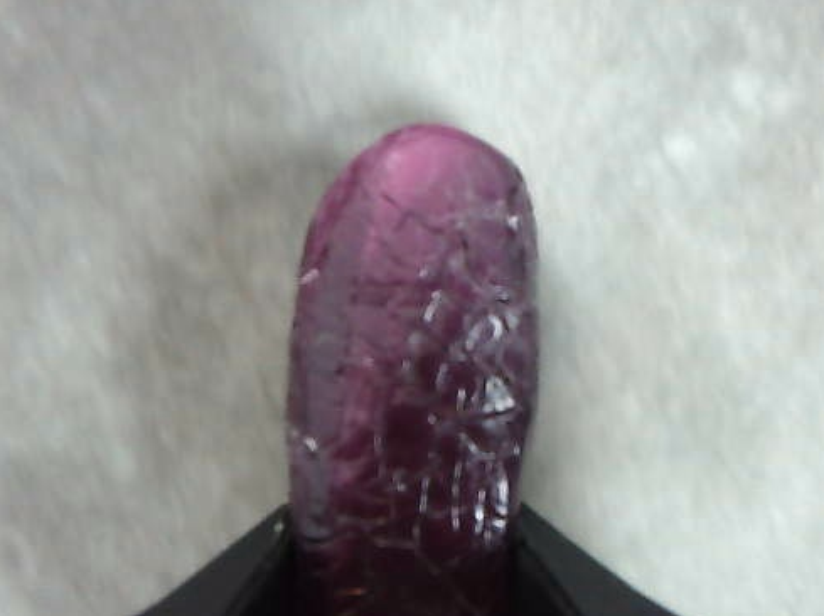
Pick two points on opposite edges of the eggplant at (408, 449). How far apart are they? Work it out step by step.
Real size: about 3.4 cm
Opposite edges: (288, 449), (523, 449)
Size in pixels = 523 - 288 = 235 px
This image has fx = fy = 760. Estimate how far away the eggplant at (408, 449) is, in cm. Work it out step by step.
Depth = focal length * real size / size in pixels = 760 * 3.4 / 235 = 11.0 cm
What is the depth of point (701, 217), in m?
0.15
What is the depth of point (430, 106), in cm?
15.3
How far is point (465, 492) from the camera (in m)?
0.11
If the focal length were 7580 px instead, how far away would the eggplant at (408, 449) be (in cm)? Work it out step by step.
Depth = focal length * real size / size in pixels = 7580 * 3.4 / 235 = 109.7 cm
